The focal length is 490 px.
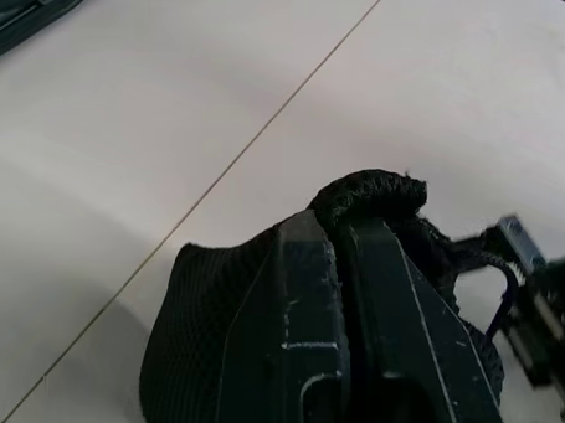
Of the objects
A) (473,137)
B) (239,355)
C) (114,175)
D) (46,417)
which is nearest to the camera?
(239,355)

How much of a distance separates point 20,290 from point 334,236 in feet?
0.632

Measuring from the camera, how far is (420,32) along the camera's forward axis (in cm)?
43.9

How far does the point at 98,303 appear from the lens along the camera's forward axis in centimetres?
22.9

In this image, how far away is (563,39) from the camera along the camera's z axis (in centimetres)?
49.5

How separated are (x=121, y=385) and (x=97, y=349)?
2.0 centimetres

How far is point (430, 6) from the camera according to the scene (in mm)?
472

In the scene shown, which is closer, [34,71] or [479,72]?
[34,71]

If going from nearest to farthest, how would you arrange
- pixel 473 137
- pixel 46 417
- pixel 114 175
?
pixel 46 417
pixel 114 175
pixel 473 137

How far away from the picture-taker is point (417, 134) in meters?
0.352

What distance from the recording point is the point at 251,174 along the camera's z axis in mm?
297

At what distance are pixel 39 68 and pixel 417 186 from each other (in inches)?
11.42

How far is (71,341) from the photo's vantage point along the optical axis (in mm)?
215

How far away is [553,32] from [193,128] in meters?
0.410

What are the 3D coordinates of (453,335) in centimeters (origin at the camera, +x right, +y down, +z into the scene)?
(2.2, 1.6, 6.4)

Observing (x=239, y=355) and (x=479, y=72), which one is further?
(x=479, y=72)

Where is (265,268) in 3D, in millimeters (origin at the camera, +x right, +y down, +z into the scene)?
(-3, 8, 72)

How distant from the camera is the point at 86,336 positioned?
8.61 inches

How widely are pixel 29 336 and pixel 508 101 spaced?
1.262ft

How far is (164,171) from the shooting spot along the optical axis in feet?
0.930

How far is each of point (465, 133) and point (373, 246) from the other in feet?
1.051

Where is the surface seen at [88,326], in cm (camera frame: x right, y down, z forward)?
(-8.8, 5.2, 22.2)

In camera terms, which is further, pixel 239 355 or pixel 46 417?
pixel 46 417
